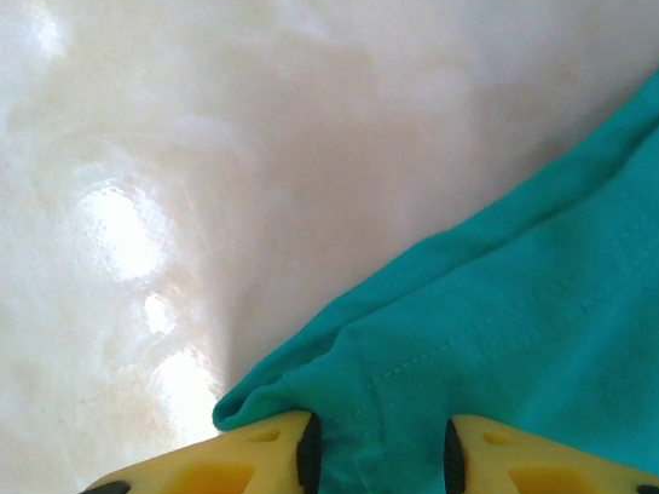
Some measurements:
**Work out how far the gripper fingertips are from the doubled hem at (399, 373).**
1.5 cm.

